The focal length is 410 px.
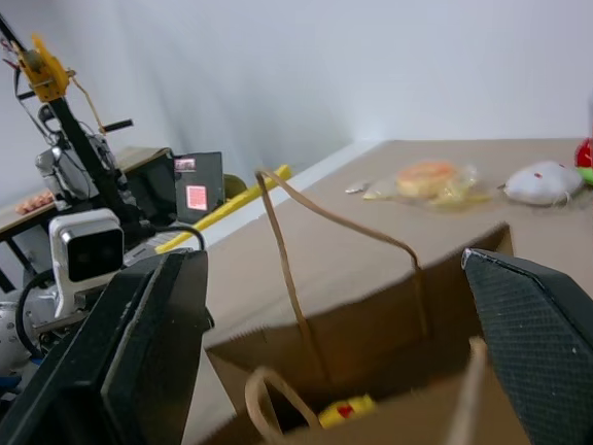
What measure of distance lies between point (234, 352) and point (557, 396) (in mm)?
236

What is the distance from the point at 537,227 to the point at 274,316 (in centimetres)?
32.0

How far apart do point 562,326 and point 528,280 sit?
0.011 m

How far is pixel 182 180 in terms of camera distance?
128.4 centimetres

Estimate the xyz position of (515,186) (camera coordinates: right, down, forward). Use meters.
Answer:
(0.280, -0.046, 0.520)

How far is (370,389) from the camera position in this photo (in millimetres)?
301

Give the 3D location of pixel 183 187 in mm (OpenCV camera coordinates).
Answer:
(-354, -108, 1271)

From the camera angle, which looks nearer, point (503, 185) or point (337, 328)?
point (337, 328)

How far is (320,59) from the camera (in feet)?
3.376

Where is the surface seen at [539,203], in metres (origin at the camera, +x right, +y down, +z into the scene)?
(0.297, -0.023, 0.494)

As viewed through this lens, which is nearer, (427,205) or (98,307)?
(98,307)

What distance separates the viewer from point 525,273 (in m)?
0.079

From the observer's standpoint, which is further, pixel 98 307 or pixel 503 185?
pixel 503 185

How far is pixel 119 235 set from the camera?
11.93 inches

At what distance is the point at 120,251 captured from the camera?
308 mm

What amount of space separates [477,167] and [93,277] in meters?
0.579

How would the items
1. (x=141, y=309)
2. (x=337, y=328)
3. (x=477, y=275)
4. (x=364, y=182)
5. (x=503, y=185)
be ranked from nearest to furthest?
1. (x=141, y=309)
2. (x=477, y=275)
3. (x=337, y=328)
4. (x=503, y=185)
5. (x=364, y=182)

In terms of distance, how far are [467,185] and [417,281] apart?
1.103ft

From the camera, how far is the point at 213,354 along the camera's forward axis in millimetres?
283

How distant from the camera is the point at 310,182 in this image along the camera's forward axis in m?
0.896

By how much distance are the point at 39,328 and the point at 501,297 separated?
0.340 m

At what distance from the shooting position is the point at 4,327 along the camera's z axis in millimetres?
357

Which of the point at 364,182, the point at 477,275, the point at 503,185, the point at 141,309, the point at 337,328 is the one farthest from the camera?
the point at 364,182
